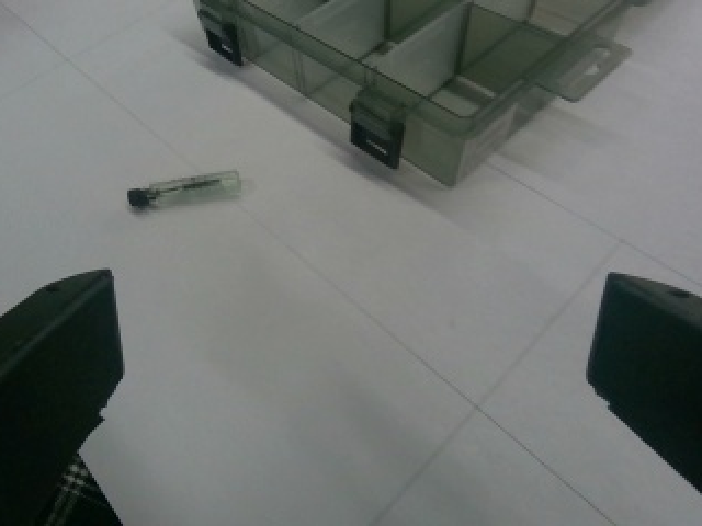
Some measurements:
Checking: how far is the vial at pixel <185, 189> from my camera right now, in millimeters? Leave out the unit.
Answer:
213
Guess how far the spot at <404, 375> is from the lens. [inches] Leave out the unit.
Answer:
6.8
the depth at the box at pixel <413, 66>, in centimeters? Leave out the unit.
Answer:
21.8
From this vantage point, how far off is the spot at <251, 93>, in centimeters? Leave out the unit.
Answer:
25.6
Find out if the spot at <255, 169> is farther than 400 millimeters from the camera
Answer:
no
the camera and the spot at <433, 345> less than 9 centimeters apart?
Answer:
no
